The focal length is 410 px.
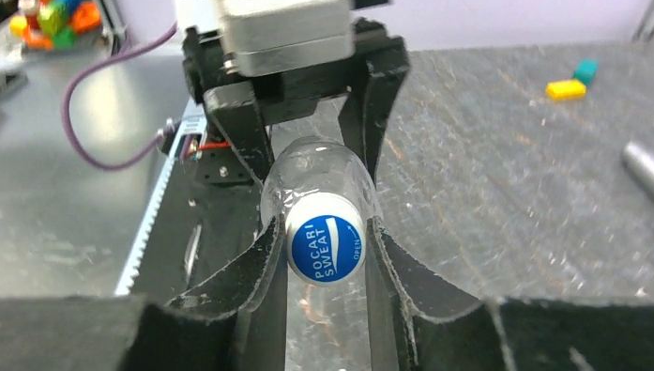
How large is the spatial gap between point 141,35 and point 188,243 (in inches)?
20.59

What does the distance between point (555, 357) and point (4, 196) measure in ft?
1.97

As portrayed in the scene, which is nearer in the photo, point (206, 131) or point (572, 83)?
point (206, 131)

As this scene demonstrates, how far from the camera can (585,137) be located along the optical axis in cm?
52.3

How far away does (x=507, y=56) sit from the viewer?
2.264 feet

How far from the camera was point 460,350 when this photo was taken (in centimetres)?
4.3

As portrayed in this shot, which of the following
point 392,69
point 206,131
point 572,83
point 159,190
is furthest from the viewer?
point 572,83

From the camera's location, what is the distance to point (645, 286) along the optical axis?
0.37 m

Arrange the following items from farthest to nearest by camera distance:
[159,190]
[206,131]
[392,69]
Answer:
[206,131]
[159,190]
[392,69]

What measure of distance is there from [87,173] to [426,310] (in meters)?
0.54

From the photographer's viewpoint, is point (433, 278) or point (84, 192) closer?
point (433, 278)

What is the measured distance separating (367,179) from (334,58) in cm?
7.9

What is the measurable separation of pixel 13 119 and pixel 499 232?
2.228 ft

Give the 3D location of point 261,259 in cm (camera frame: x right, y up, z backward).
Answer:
(-1.6, -1.8, -10.0)

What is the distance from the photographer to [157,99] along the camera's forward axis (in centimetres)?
62.5

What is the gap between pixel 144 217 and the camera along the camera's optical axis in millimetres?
447

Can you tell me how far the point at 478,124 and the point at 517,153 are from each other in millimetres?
71

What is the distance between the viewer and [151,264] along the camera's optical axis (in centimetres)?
40.1

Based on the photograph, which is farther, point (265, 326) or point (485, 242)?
point (485, 242)

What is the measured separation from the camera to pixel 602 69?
2.127 ft

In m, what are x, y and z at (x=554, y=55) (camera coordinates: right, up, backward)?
(0.393, 0.224, -0.684)

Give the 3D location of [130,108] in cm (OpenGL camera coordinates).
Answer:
(-29.3, 11.6, -60.8)

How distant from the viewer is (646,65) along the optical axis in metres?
0.65
